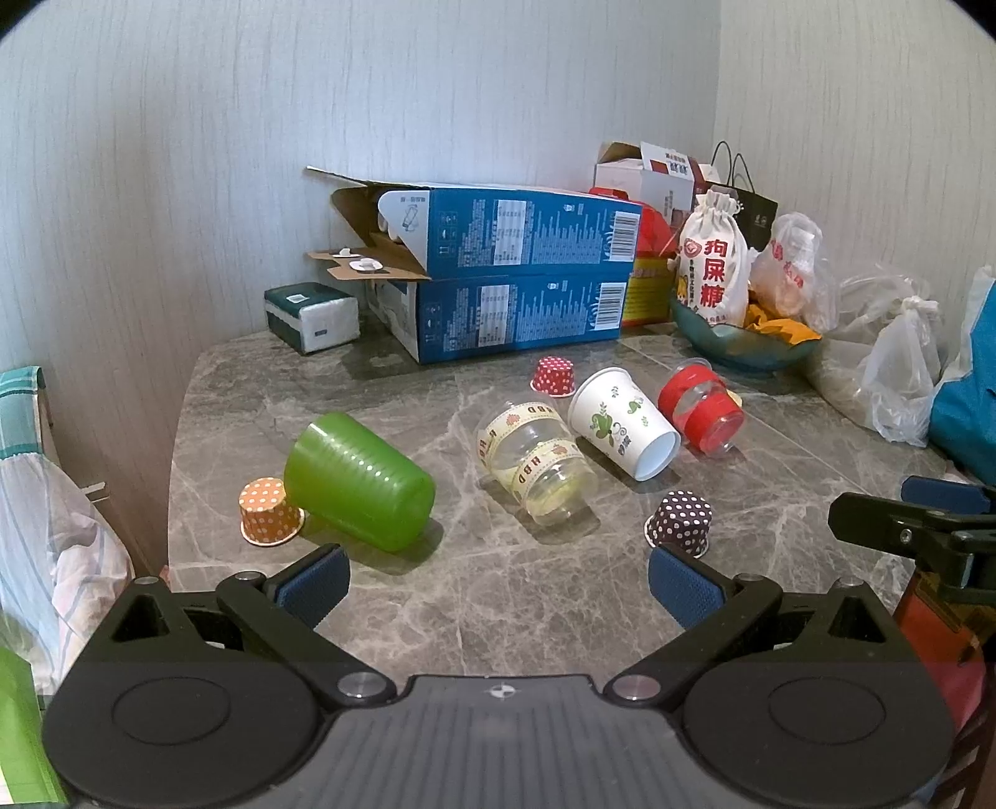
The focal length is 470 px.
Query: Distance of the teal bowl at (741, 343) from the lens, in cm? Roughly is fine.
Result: Approximately 54 centimeters.
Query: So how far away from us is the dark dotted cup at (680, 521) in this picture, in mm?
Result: Approximately 290 millimeters.
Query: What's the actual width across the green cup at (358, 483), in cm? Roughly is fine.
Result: Approximately 6 centimeters.
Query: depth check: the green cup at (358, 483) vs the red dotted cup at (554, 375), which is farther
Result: The red dotted cup.
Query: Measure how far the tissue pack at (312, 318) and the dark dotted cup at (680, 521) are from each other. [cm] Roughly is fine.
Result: Approximately 48 centimeters.
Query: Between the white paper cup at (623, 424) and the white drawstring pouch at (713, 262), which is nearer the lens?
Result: The white paper cup.
